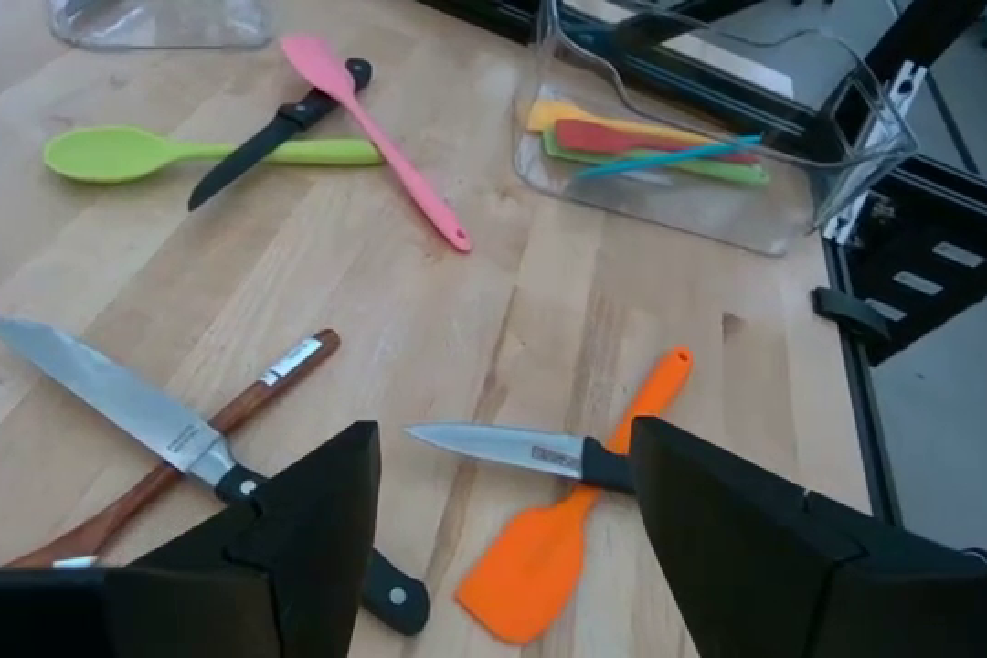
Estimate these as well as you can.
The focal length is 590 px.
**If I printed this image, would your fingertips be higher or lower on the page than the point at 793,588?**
higher

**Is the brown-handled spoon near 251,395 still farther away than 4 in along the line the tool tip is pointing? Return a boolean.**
true

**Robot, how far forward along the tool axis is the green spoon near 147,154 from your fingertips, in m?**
0.25 m

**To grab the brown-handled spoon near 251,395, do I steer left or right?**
left

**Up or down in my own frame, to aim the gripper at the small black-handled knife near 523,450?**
down

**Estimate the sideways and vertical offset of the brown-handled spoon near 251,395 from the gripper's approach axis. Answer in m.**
left: 0.10 m, down: 0.06 m

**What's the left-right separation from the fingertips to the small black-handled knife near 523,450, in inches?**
right: 1 in

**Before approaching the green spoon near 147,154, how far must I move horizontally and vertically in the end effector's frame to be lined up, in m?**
left: 0.18 m, up: 0.04 m

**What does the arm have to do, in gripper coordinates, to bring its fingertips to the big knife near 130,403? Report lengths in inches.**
left: 5 in, down: 2 in, forward: 5 in

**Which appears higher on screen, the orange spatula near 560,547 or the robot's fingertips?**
the robot's fingertips

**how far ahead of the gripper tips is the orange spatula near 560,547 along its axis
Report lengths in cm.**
12 cm

